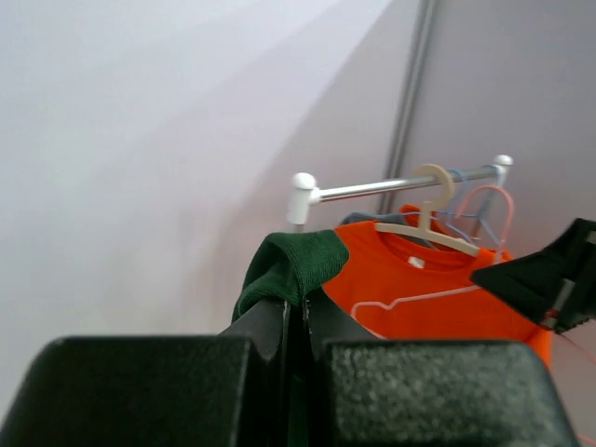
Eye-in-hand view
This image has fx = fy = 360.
How far into the scene is the surface at [570, 310], counting from the camera? Reply in plain English. Answer: 304 mm from the camera.
quick q: the surface at [346, 26] under 300 mm from the cam? Answer: No
Looking at this photo, what's the depth of the surface at [551, 213]? Reply in plain English. Answer: About 692 mm from the camera.
